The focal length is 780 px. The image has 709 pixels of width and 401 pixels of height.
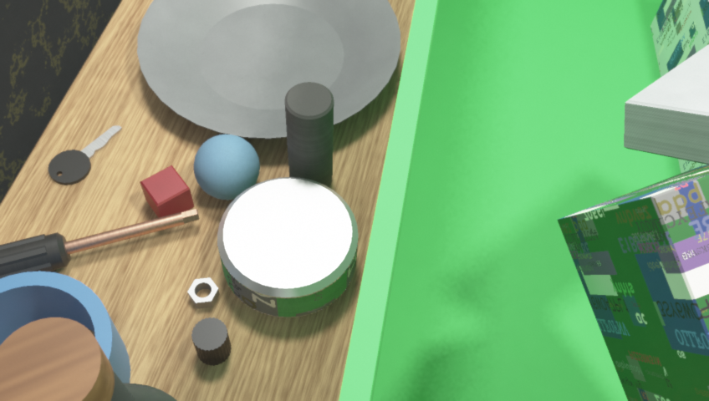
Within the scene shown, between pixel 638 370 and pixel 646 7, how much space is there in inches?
16.07

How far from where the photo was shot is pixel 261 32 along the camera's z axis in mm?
604

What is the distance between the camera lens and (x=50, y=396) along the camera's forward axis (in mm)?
210

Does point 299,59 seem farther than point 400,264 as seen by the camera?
Yes

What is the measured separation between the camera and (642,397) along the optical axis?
0.326m

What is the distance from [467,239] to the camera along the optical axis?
20.03 inches

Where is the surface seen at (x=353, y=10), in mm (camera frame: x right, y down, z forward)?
(-1, -148, 609)

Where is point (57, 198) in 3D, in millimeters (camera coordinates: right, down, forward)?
(-197, -1, 519)

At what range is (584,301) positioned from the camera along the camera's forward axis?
0.487 metres

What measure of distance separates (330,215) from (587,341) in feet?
0.566

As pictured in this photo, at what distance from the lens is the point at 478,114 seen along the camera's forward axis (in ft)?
1.861

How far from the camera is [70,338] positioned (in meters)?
0.220

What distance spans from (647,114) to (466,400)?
0.202 metres

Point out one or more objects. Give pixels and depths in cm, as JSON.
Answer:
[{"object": "plate", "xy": [264, 58], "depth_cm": 59.0}, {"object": "block", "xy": [167, 192], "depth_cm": 49.6}, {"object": "cap", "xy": [211, 341], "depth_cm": 44.2}, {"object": "key", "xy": [78, 159], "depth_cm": 53.3}]

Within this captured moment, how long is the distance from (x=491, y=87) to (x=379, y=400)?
0.256m

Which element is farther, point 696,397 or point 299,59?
point 299,59

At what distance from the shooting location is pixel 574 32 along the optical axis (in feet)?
2.025

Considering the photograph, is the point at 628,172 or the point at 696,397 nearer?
the point at 696,397
